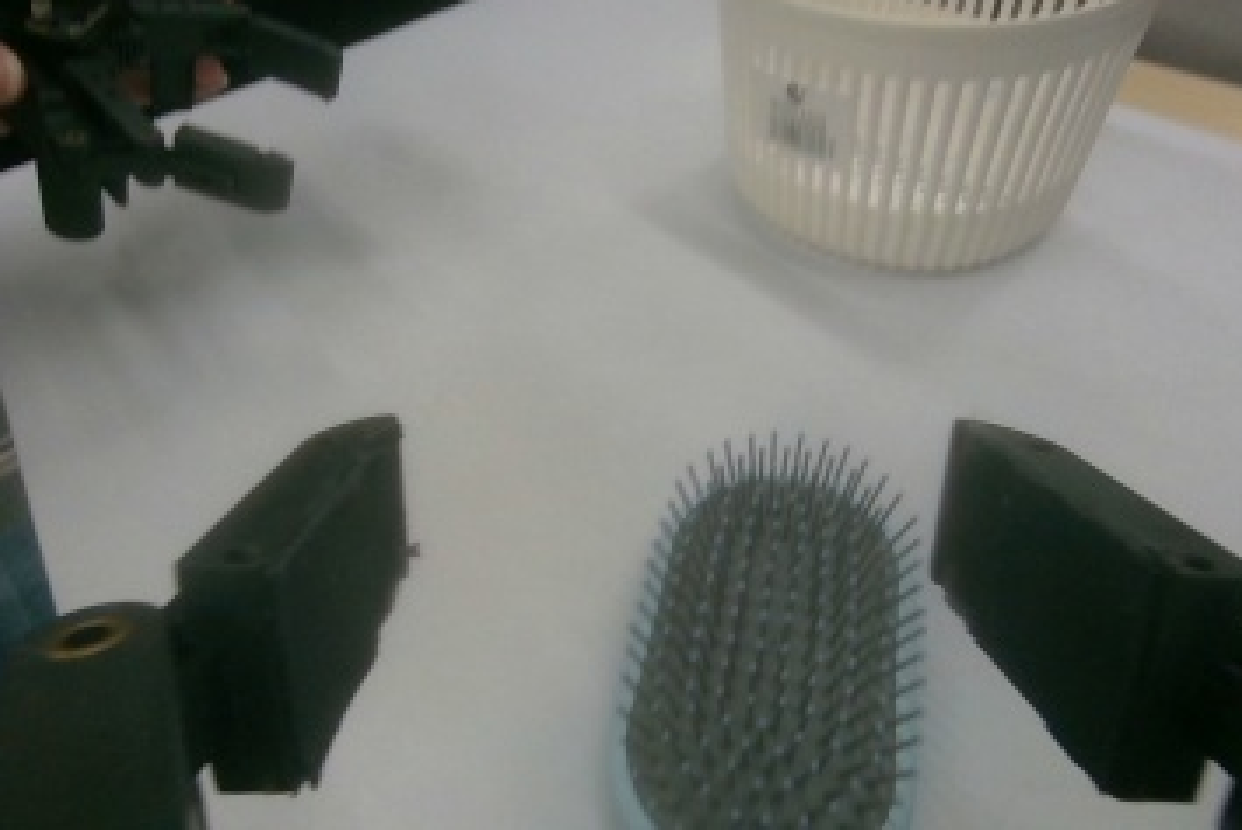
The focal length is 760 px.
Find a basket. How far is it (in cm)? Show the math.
Pixel: (918, 99)
Opposite edges: (729, 129), (1096, 129)
Size in pixels = 1096 - 729 = 367 px
Physical size: about 13.4 cm
Depth = focal length * physical size / size in pixels = 760 * 13.4 / 367 = 27.7 cm
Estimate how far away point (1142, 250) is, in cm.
30.6
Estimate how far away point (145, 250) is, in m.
0.391
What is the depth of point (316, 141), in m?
0.452
